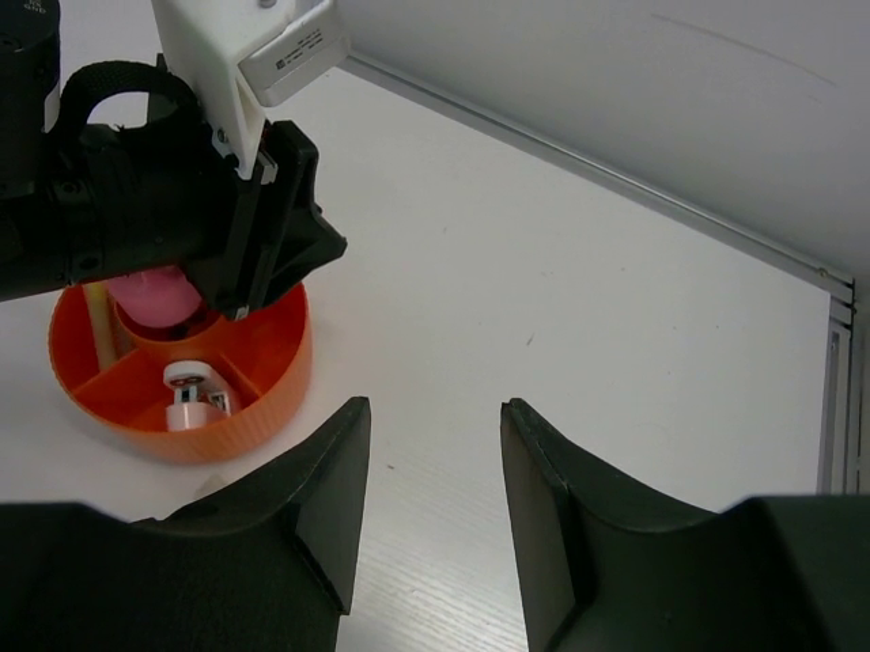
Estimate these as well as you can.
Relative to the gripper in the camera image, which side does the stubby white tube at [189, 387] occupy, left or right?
left

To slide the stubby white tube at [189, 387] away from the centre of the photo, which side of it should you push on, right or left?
right

